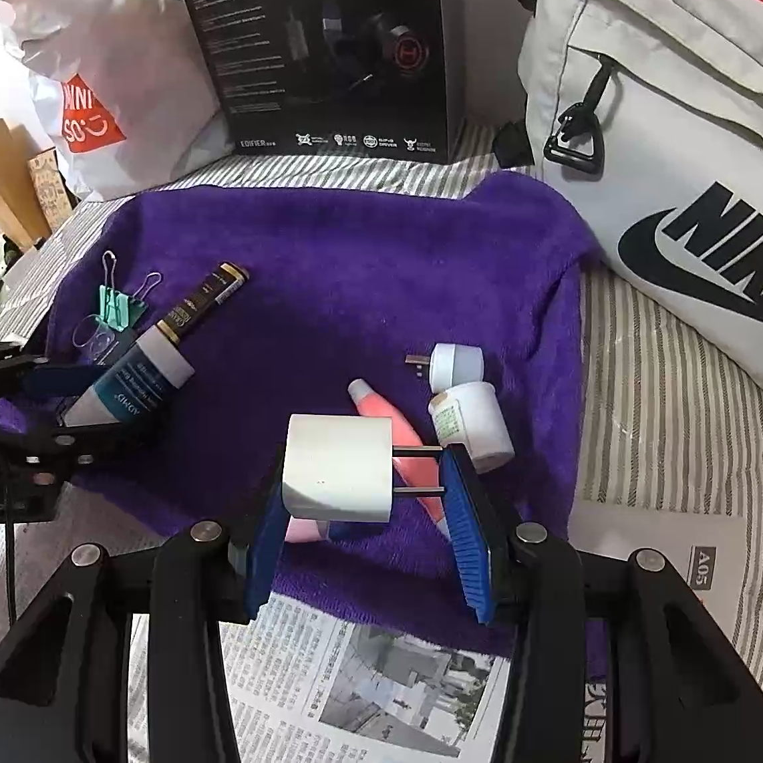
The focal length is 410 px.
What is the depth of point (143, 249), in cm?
28.7
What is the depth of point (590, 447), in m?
0.17
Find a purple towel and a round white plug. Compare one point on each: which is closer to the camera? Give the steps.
Purple towel: pixel (361, 269), depth: about 24.3 cm
Round white plug: pixel (455, 366), depth: about 17.5 cm
Compare the depths: 17.5 < 24.3
Closer to the camera: round white plug
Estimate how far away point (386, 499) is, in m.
0.10
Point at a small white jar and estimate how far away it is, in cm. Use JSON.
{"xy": [472, 423], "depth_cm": 15.3}
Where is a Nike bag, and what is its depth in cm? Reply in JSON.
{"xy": [695, 196], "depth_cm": 14.1}
